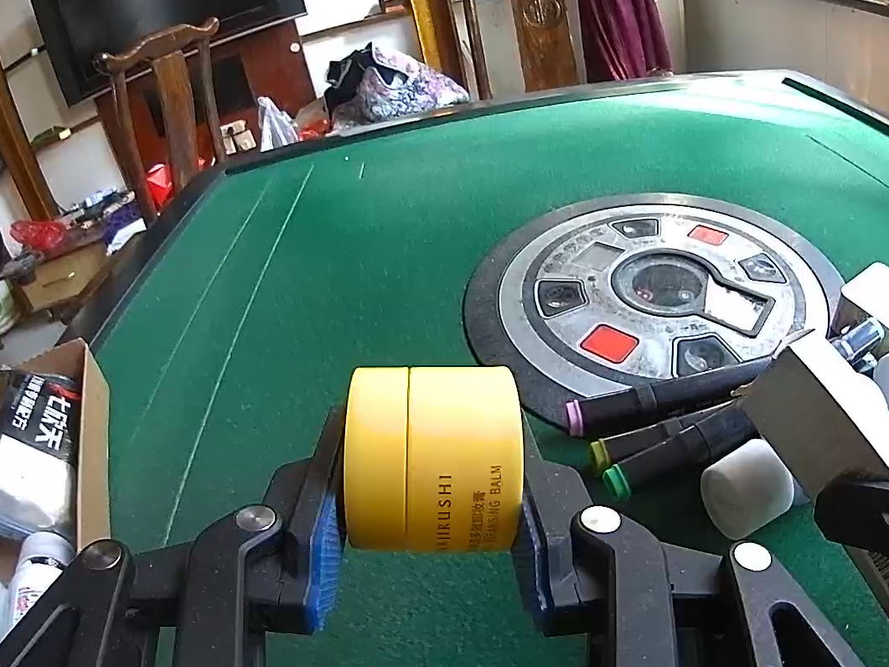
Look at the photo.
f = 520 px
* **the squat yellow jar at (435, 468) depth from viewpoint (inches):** 3
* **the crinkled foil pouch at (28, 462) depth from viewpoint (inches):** 7
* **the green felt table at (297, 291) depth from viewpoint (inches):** 14
